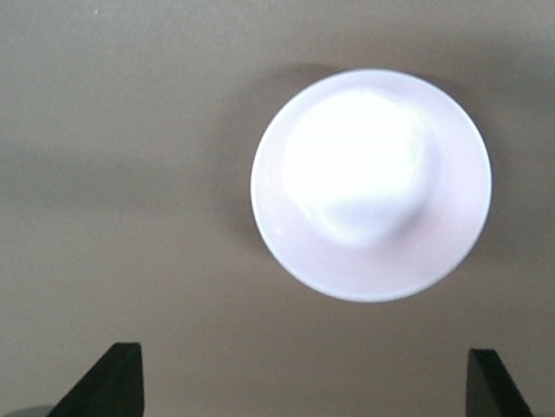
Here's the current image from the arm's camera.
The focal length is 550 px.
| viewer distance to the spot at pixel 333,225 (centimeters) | 32.1 |
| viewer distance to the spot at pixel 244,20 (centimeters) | 29.3 |
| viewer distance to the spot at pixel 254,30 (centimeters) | 29.4 |
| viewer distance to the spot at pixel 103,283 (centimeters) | 35.2 |
